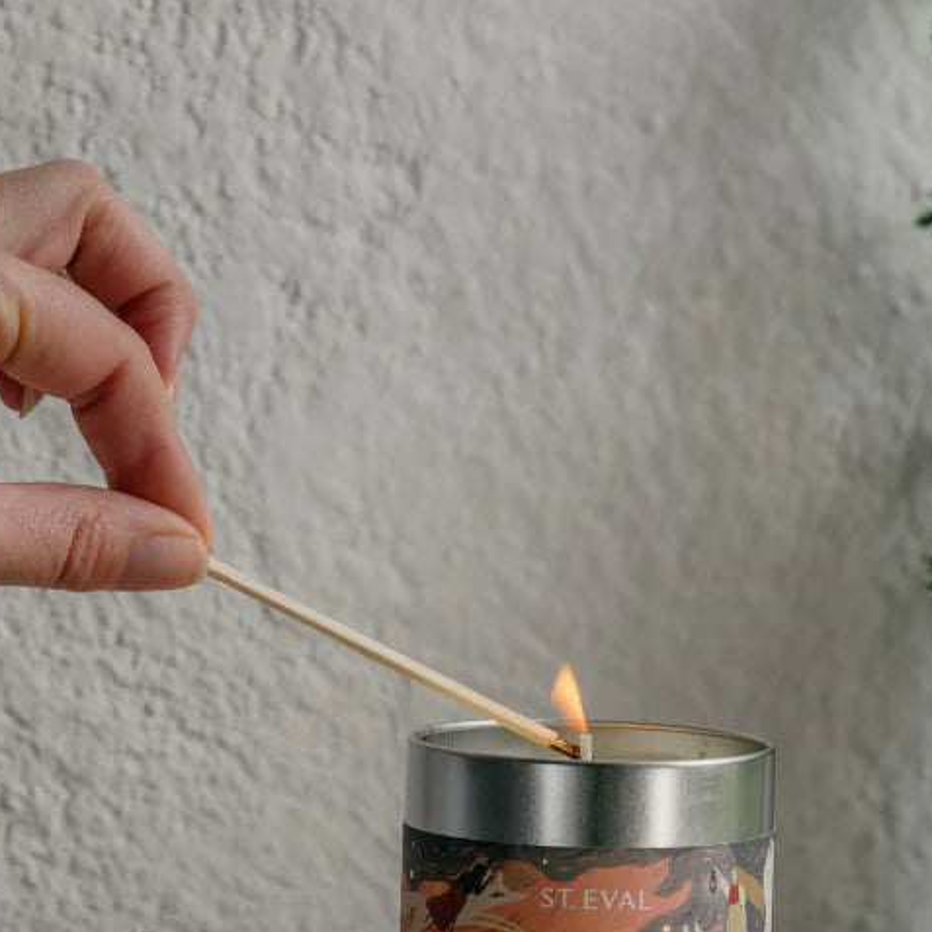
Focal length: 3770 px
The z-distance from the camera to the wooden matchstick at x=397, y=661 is 80.5 centimetres.
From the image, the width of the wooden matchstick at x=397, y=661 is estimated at 0.4 centimetres.
